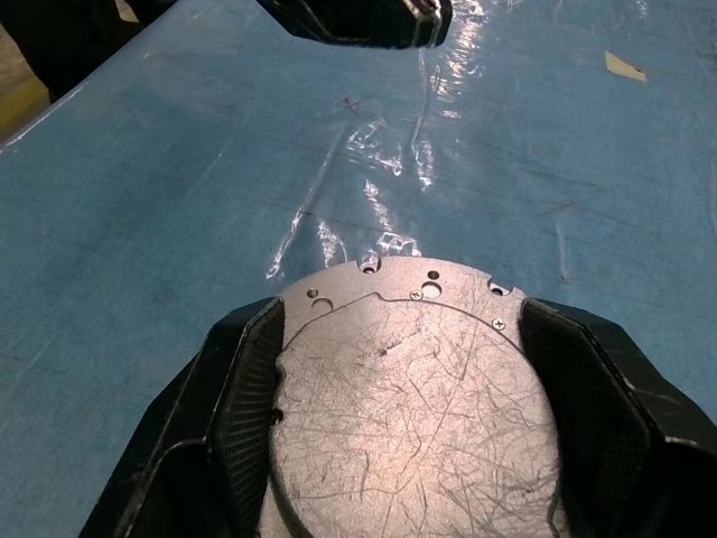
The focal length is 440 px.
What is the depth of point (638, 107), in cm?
24.1
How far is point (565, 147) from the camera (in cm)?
21.3
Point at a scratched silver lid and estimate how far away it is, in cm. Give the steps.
Position in the image: (417, 428)
Opposite edges: (277, 398), (545, 396)
Apparent size = sqrt((545 - 277)**2 + (398 - 396)**2) = 268 px
Physical size ~ 5.1 cm
Distance from the camera = focal length * physical size / apparent size = 440 * 5.1 / 268 = 8.4 cm
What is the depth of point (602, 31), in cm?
29.0
